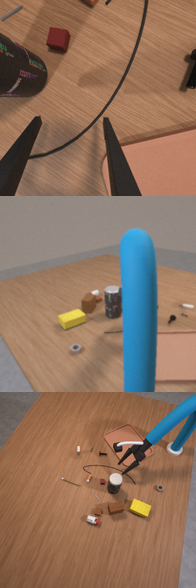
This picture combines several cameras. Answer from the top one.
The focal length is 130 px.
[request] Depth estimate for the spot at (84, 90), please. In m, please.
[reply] about 0.180 metres
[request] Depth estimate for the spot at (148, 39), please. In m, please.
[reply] about 0.175 metres
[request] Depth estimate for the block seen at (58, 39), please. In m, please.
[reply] about 0.164 metres
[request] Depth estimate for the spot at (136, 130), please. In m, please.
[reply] about 0.175 metres
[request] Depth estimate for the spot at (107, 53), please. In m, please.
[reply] about 0.178 metres
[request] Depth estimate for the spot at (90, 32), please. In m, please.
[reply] about 0.179 metres
